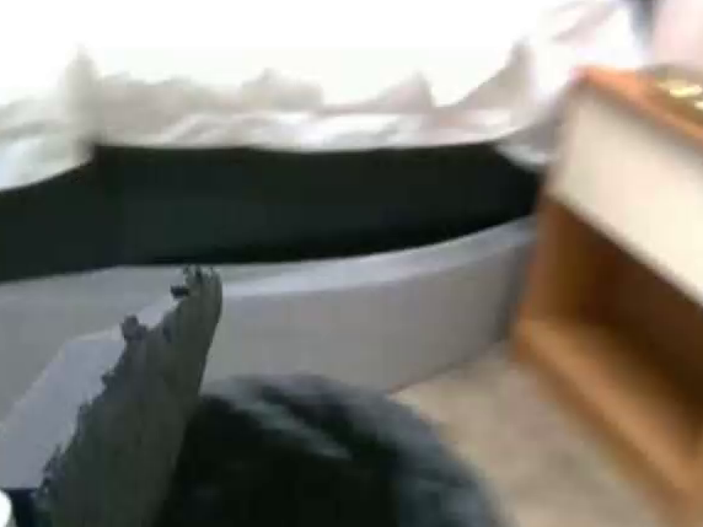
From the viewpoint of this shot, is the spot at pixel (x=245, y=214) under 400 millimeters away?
no
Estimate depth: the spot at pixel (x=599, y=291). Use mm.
It's about 1204 millimeters away.
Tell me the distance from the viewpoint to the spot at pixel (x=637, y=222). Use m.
It's 0.89 meters away.
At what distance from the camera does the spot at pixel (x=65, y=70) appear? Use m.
Around 0.60 meters.
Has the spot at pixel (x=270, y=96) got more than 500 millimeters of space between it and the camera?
yes
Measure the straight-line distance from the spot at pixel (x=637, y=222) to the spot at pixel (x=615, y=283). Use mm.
They're about 364 millimeters apart.
